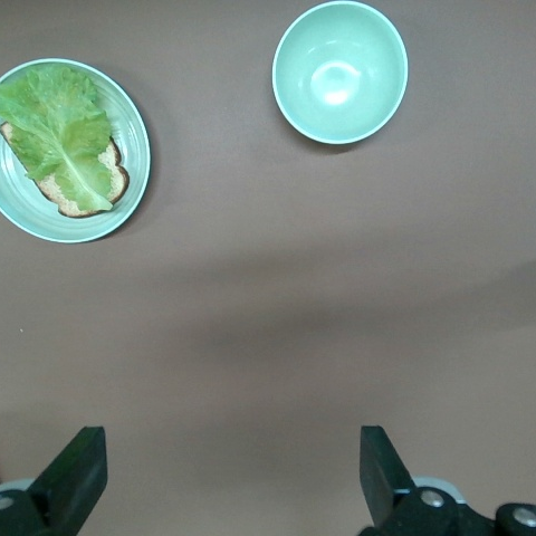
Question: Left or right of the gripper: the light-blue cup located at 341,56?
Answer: right

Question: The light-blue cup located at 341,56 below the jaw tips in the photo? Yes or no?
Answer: no

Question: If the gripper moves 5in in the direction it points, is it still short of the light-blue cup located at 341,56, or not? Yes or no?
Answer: yes

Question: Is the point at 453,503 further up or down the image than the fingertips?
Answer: down

